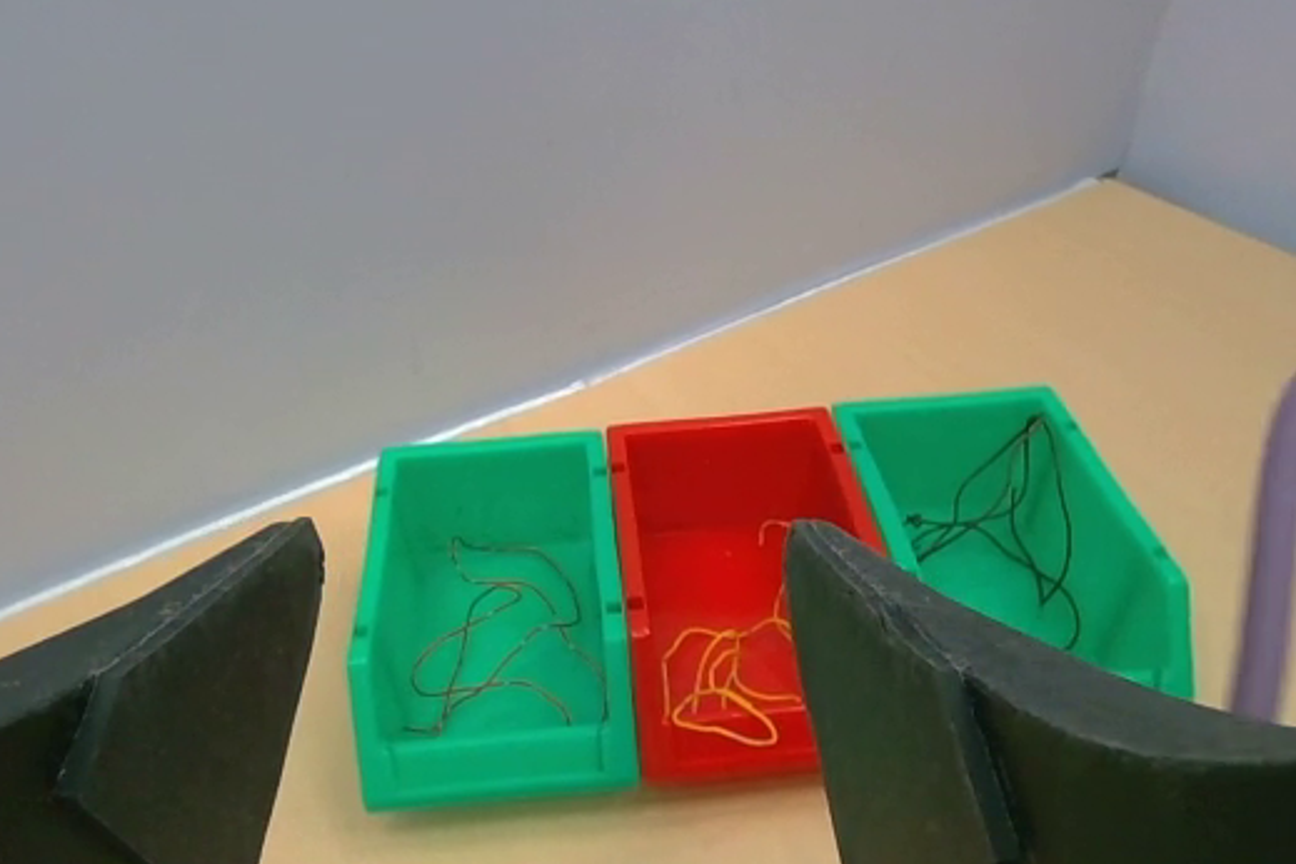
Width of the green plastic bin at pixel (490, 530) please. That'd be about 120mm.
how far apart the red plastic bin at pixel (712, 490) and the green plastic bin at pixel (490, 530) They're about 125mm apart.
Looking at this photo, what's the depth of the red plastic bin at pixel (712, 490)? 541mm.
